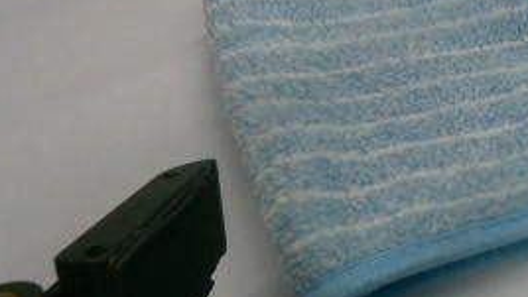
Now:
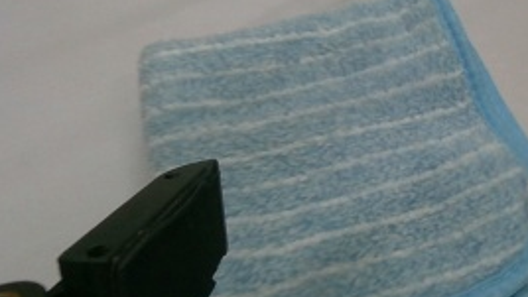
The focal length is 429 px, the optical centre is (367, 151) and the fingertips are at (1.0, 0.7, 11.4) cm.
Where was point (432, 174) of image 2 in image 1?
[508, 96]
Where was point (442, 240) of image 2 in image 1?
[527, 153]
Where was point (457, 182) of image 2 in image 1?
out of view
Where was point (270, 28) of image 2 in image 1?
out of view
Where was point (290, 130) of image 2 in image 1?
[362, 52]
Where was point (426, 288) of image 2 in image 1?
[520, 192]
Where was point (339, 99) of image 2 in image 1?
[409, 26]
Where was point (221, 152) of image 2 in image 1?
[295, 67]
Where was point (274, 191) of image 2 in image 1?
[352, 106]
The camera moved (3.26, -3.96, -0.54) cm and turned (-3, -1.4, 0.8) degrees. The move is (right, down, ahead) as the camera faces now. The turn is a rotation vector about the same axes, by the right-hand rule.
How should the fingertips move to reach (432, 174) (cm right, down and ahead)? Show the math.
Same point in image 1: (508, 96)
Lens distortion: small
Corrected for the turn = (508, 96) rotated by (3, 1.4, -0.8) degrees = (520, 70)
Shift in y = 70 - 174 = -104 px
Pixels from centre = 70 - 151 = -81 px
Depth = (focal length × move down - pixels from centre × move ahead) / shift = (429 × (-3.96) - (-81) × (-0.54)) / (-104) = (-1698.84 - 43.74) / (-104) = -1742.58 / (-104) = 16.8 cm
Right of the camera = (x - centre x) × depth / focal length = (432 - 367) × 16.8 / 429 = 2.5 cm
Down from the camera = (y - centre y) × depth / focal length = (174 - 151) × 16.8 / 429 = 0.9 cm
Offset = (right, down, depth) - fingertips = (2.5, 0.9, 16.8) - (1.0, 0.7, 11.4) = (1.5, 0.2, 5.4) cm
Is that point where the fingertips would close? no
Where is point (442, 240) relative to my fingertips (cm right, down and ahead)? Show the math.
Same point in image 1: (527, 153)
Lens distortion: small
Corrected for the turn = (527, 153) rotated by (3, 1.4, -0.8) degrees = (539, 128)
Shift in y = 128 - 240 = -112 px
Pixels from centre = 128 - 151 = -23 px
Depth = (focal length × move down - pixels from centre × move ahead) / shift = (429 × (-3.96) - (-23) × (-0.54)) / (-112) = (-1698.84 - 12.42) / (-112) = -1711.26 / (-112) = 15.3 cm
Right of the camera = (x - centre x) × depth / focal length = (442 - 367) × 15.3 / 429 = 2.7 cm
Down from the camera = (y - centre y) × depth / focal length = (240 - 151) × 15.3 / 429 = 3.2 cm
Offset = (right, down, depth) - fingertips = (2.7, 3.2, 15.3) - (1.0, 0.7, 11.4) = (1.7, 2.5, 3.9) cm
Is that point where the fingertips would close? no
